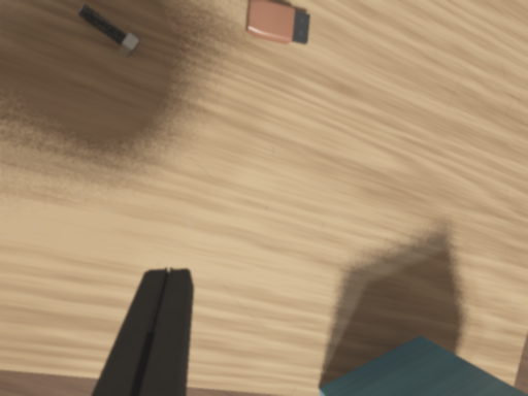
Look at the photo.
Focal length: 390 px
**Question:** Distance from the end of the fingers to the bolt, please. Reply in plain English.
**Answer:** From the end effector fingertips to the bolt it is 11.4 centimeters.

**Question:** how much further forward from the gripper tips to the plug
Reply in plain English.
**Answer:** The plug lies ahead of the gripper tips, along the gripper axis, by 12.9 centimeters.

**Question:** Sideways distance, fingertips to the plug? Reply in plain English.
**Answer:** Compared with the fingertips, the plug sits off to the side by 3.0 centimeters right.

